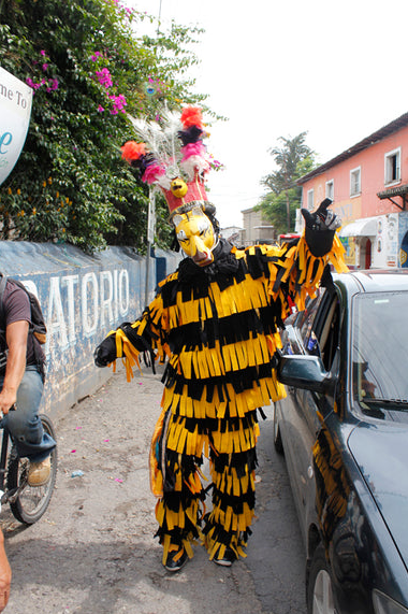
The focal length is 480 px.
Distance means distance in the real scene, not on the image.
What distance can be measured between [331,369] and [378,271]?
91 cm

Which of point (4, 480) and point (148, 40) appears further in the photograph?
point (148, 40)

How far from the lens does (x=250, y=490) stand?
269cm

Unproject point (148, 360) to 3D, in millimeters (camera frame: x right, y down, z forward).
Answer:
(-353, 343, 3045)

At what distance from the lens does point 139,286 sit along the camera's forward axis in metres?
8.48

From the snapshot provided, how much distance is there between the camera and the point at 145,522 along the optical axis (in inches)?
125

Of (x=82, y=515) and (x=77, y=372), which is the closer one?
(x=82, y=515)

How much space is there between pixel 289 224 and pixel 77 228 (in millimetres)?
39008

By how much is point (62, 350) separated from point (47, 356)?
0.35m

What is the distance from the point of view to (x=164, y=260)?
11582mm

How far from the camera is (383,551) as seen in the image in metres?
1.34

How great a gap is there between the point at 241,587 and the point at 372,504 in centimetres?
140

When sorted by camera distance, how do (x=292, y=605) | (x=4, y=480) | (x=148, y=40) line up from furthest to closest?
(x=148, y=40) → (x=4, y=480) → (x=292, y=605)

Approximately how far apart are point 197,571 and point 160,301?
1525mm

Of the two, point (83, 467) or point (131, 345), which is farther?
point (83, 467)

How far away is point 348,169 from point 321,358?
23.6m

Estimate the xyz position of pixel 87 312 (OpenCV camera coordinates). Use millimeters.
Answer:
(-1382, 64, 5664)

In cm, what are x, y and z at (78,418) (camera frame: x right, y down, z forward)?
(-136, 121, 517)

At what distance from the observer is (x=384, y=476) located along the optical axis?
1575 mm

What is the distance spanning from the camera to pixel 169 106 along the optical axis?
10.3 feet

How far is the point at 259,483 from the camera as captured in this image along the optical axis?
371 centimetres

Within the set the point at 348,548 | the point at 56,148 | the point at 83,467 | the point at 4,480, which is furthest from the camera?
the point at 56,148

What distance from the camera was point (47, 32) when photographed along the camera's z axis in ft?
17.6
